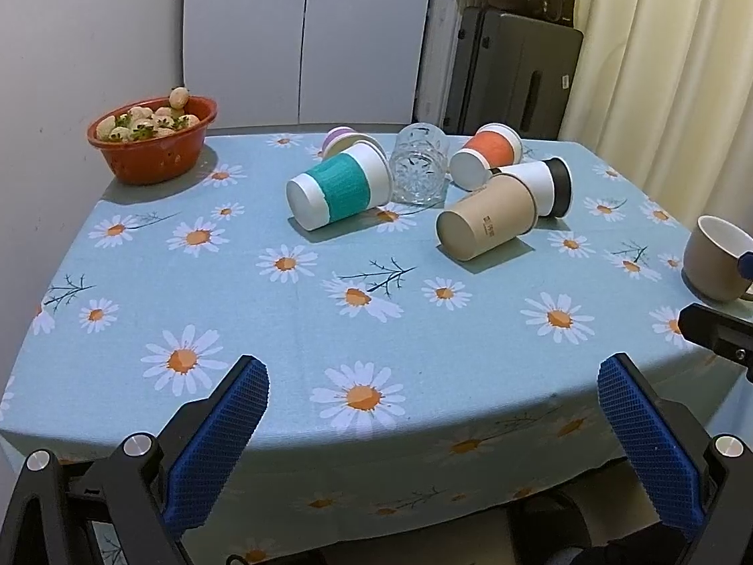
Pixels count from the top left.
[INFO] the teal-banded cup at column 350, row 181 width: 2.4 inches
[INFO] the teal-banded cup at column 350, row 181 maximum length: 4.2 inches
